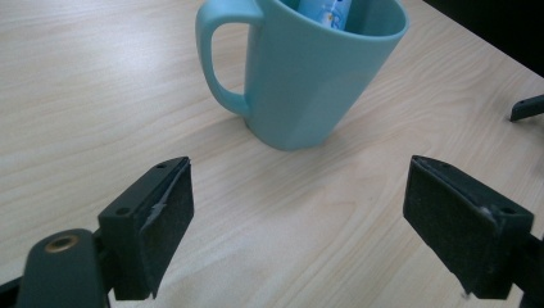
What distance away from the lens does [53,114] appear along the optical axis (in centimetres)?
17.8

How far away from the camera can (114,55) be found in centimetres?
22.2

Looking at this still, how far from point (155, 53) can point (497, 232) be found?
251 mm

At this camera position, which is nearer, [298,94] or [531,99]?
[298,94]

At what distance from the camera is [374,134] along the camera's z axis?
0.795 ft

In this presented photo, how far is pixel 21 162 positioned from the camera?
6.13 inches

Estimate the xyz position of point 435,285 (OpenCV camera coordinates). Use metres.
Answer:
(0.104, 0.083, 0.173)

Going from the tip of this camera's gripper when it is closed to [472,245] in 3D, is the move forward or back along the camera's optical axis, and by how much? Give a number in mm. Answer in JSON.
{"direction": "back", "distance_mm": 44}

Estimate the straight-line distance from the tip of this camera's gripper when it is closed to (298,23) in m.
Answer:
0.07

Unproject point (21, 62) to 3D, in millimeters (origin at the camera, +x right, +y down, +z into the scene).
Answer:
(-177, -65, 195)

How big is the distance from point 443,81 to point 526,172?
0.426 feet

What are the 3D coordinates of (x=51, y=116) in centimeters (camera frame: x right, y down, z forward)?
(-14.1, -2.4, 17.7)

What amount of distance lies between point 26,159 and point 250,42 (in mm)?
145

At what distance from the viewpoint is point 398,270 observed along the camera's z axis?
17.3 centimetres

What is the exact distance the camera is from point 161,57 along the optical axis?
234 millimetres

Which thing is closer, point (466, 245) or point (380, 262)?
point (466, 245)

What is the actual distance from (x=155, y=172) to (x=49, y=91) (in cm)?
16.3

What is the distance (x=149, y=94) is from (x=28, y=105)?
2.87 inches

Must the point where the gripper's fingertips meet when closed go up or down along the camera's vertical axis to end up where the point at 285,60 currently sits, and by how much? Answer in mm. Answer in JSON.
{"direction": "up", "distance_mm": 55}

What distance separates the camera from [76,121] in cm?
17.9

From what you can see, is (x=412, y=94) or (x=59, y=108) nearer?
(x=59, y=108)

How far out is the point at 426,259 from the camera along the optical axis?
182mm

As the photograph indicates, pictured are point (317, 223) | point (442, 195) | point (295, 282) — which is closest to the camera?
point (442, 195)

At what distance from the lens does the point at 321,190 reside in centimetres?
19.4

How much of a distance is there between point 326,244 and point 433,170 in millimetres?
103

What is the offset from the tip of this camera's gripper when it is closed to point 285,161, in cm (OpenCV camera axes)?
(0.0, -0.1, 8.9)

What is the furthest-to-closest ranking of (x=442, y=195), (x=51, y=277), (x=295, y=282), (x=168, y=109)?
(x=168, y=109) > (x=295, y=282) > (x=442, y=195) > (x=51, y=277)
